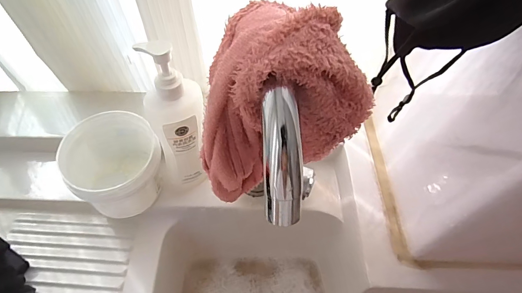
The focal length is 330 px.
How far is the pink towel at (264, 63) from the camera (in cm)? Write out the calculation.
Edge pixels: (252, 1), (252, 190)
Physical span ≈ 12.7 cm
Apparent span = 190 − 1 = 189 px
Depth = focal length × physical span ÷ apparent span = 330 × 12.7 ÷ 189 = 22.2 cm
